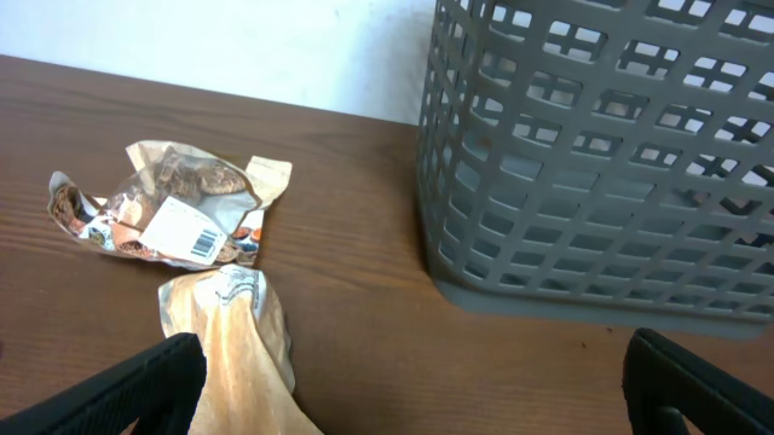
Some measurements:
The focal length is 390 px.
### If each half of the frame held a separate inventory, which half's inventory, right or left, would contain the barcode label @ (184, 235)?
left

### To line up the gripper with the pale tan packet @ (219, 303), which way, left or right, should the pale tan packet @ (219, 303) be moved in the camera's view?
right

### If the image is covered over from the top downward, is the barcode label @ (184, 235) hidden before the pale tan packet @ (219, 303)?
yes

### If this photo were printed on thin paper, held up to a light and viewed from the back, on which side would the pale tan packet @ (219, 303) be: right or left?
right

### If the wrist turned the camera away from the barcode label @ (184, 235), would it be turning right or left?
right

